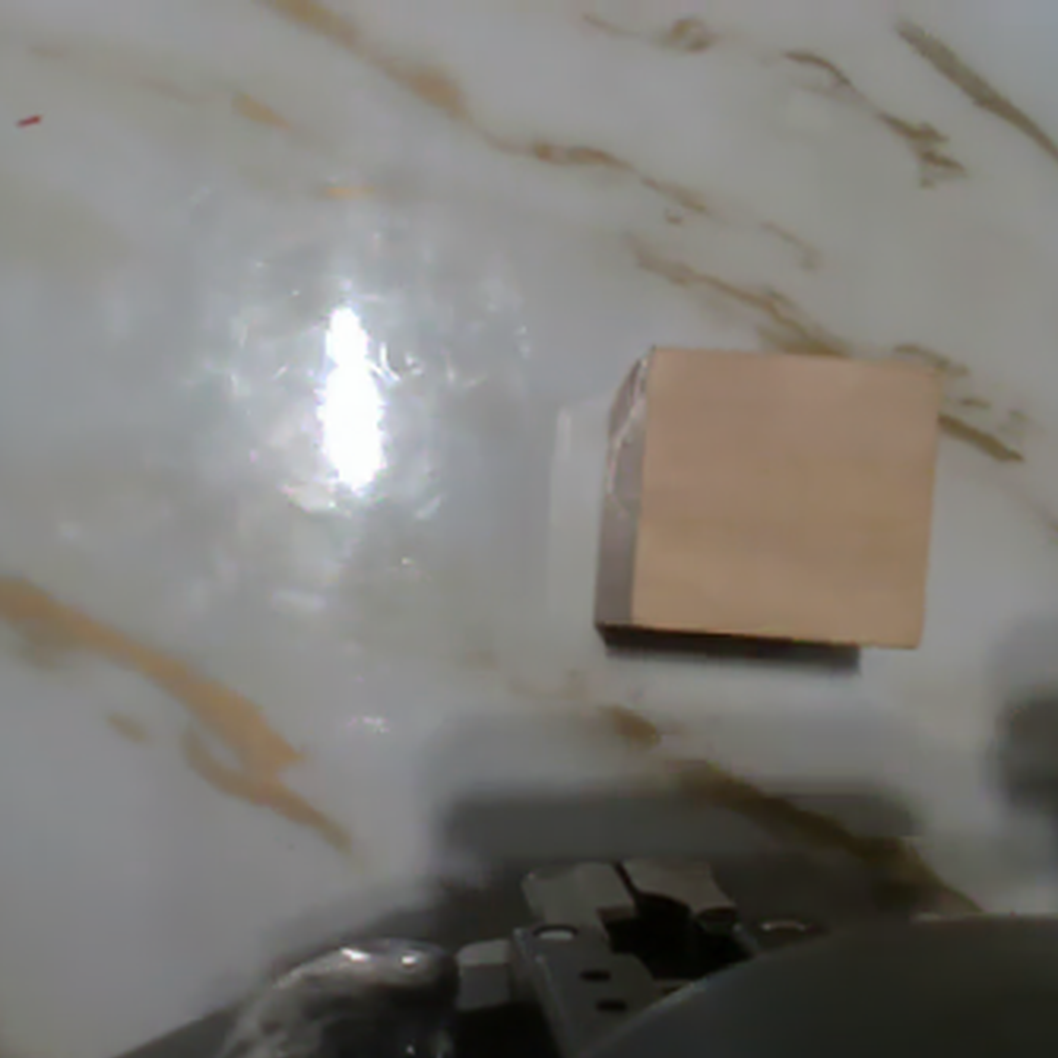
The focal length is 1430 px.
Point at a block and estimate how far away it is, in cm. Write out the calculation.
Pixel: (771, 448)
Endpoints: (759, 638), (777, 357)
Span in pixels = √((777 − 759)² + (638 − 357)²) = 282 px
True span ≈ 4.8 cm
Distance from the camera = focal length × true span / span in pixels = 1430 × 4.8 / 282 = 24.3 cm
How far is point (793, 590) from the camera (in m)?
0.246
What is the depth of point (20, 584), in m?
0.295
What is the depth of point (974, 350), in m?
0.296
